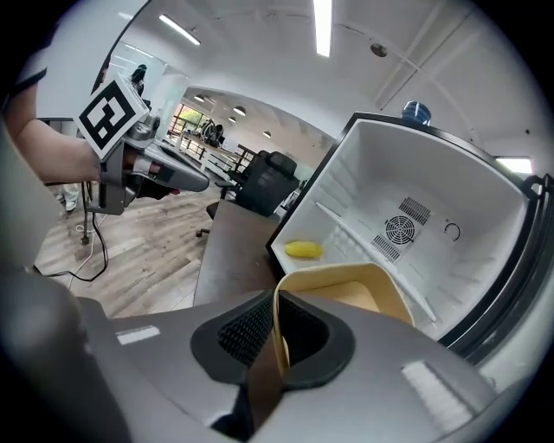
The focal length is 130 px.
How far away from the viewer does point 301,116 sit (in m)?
2.24

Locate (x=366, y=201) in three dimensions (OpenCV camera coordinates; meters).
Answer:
(0.303, -0.072, 0.387)

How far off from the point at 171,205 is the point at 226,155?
1.46 metres

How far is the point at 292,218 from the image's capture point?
1.153 ft

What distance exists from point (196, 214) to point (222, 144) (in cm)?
161.3

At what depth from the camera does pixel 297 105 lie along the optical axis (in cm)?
217.0

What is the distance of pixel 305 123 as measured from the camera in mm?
2332

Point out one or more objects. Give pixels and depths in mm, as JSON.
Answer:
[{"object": "shallow tan container", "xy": [355, 292], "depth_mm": 141}]

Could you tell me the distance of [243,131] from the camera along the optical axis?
4025 mm

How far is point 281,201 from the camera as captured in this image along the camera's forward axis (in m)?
1.34

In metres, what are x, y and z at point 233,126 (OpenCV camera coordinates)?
(-1.603, -3.536, 4.061)

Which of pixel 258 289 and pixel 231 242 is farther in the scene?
pixel 231 242

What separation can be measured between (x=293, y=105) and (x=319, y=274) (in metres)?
3.27

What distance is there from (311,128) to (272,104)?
1014 mm

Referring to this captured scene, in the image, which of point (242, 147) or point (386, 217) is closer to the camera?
point (386, 217)

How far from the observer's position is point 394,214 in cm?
31.3

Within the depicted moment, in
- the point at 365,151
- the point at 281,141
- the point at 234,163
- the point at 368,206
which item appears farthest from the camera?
the point at 281,141

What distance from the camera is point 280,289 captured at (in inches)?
4.33
